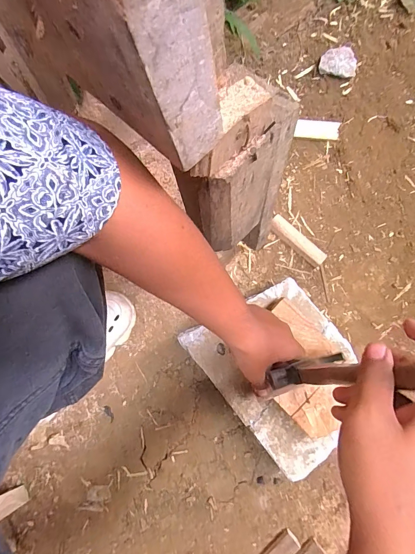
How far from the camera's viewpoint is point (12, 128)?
162mm

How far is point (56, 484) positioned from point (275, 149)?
616 mm

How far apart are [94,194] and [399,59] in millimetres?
830

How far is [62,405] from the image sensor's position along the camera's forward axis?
51.8 cm

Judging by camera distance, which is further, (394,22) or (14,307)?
(394,22)

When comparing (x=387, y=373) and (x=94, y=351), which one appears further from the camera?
(x=94, y=351)

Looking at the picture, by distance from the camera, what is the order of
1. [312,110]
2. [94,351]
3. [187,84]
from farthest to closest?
[312,110]
[94,351]
[187,84]

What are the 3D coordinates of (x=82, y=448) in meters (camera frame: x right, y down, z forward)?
(-0.214, 0.293, 0.585)

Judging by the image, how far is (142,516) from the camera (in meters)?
0.567

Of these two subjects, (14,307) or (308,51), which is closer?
(14,307)

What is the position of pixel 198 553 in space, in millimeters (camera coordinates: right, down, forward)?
(-15, 449, 556)

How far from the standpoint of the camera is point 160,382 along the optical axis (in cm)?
61.0

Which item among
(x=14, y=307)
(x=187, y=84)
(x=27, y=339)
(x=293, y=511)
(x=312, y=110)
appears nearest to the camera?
(x=187, y=84)

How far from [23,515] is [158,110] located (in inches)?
26.48

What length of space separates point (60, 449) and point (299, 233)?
575 mm

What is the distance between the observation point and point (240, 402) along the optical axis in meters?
0.523

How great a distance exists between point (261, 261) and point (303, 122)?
1.011 feet

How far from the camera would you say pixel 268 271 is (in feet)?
2.126

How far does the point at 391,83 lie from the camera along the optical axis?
727 millimetres

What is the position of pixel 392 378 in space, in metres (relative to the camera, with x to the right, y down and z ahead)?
(0.127, 0.070, 0.236)

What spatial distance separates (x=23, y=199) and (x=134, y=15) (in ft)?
0.302

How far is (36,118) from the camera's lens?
17.5 centimetres

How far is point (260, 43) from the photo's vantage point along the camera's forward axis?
759 millimetres
